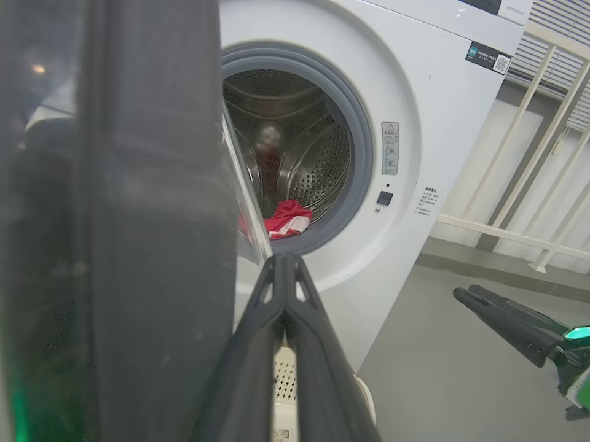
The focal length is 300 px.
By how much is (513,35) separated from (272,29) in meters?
0.309

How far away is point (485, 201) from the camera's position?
1445 millimetres

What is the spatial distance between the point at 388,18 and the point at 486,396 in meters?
0.877

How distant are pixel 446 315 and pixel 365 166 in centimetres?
81.1

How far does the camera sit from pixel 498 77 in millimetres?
399

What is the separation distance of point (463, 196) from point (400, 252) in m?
1.116

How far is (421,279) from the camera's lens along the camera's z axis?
1202mm

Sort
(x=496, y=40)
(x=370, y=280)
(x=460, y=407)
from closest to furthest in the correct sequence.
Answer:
(x=496, y=40) → (x=370, y=280) → (x=460, y=407)

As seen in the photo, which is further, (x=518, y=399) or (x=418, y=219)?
(x=518, y=399)

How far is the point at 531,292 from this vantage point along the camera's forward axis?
4.276 feet

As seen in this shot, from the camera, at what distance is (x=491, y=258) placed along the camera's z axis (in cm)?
143.8

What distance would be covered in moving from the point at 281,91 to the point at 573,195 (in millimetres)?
1383

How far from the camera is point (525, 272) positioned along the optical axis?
1.353 meters

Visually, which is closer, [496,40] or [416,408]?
[496,40]

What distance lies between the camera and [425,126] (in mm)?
422

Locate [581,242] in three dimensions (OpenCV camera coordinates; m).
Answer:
(1.275, 0.098, 1.350)

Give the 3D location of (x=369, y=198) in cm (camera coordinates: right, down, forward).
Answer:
(11.6, -3.5, 48.1)

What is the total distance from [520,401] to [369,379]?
416mm

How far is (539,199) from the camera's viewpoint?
1329 mm

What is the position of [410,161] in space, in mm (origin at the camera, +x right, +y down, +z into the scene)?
(171, -88, 452)

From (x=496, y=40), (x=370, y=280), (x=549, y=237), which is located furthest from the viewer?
(x=549, y=237)

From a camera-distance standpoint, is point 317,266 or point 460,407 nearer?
point 317,266

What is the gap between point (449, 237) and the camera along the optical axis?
1.539 metres
